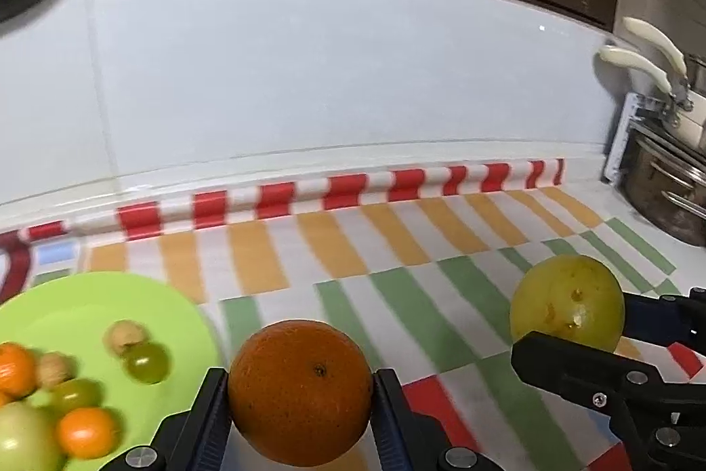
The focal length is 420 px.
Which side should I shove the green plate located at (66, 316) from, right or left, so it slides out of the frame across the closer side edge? Right
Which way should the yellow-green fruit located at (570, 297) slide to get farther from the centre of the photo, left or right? Right
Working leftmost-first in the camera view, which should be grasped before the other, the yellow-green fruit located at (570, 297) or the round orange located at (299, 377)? The round orange
